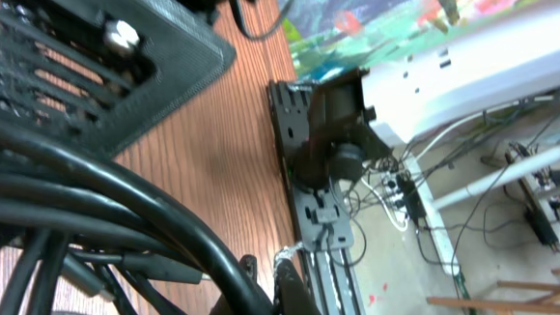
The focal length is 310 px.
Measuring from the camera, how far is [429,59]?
0.247 meters

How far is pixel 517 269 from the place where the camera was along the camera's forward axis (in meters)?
1.690

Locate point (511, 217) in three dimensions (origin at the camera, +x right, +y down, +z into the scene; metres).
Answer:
(1.360, 0.356, 1.855)

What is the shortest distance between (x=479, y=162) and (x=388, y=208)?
821mm

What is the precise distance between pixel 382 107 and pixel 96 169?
0.234m

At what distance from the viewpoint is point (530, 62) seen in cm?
20.5

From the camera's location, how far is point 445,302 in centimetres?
134.9

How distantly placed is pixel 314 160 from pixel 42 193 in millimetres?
257

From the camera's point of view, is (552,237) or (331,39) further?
(552,237)

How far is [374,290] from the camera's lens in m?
1.333

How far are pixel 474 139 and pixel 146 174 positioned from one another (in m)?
1.267

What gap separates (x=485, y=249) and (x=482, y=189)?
1.557 feet

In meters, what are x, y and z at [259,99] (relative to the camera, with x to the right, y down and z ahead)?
(-0.031, -0.086, 0.462)

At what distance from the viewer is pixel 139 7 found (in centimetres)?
7.0

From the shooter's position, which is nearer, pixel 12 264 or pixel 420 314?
pixel 12 264

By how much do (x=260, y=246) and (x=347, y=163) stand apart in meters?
0.153

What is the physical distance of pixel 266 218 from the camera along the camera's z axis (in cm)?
38.3

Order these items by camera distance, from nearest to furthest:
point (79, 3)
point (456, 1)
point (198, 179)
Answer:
point (79, 3), point (198, 179), point (456, 1)

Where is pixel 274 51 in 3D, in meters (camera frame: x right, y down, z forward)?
(-0.009, -0.174, 0.519)

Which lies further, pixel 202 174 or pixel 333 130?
pixel 202 174

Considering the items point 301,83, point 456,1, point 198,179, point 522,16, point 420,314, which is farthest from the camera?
point 420,314

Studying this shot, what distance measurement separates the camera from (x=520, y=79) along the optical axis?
8.41 inches

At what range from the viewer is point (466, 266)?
61.70 inches
